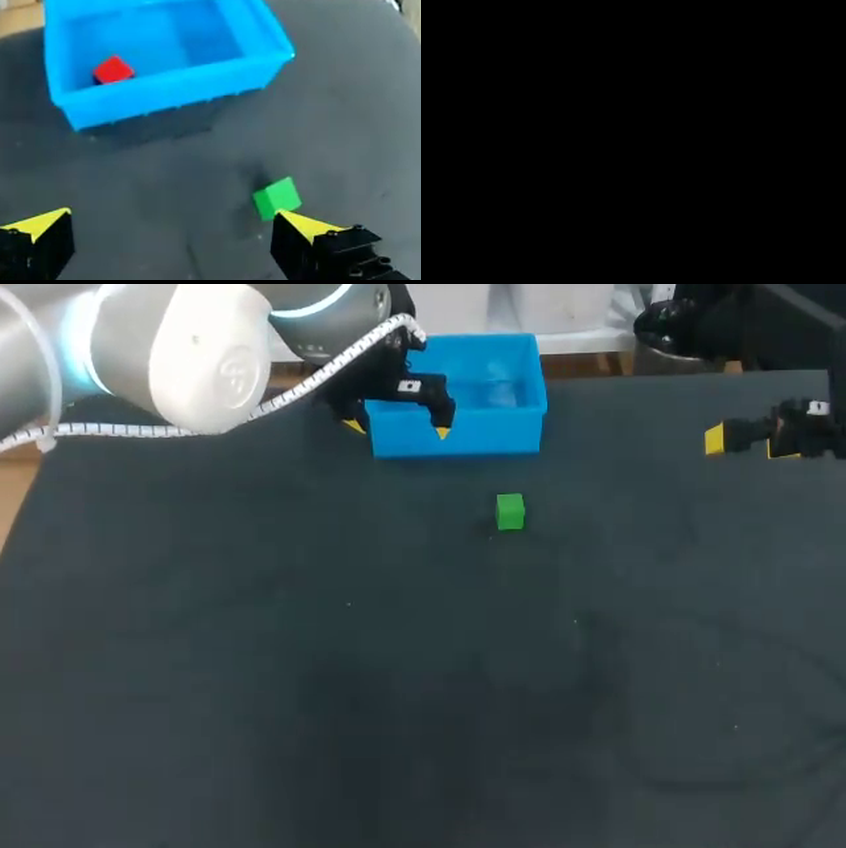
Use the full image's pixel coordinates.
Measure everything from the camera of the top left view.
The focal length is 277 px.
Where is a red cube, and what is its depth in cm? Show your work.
Location: (115, 70)
Edges: (93, 73), (128, 66)
Span in the image = √((128 − 93)² + (73 − 66)²) = 36 px
Real span ≈ 3.4 cm
Depth = focal length × real span ÷ span in the image = 277 × 3.4 ÷ 36 = 26.2 cm
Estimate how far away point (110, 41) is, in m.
0.310
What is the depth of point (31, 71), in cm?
28.3
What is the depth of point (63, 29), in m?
0.299
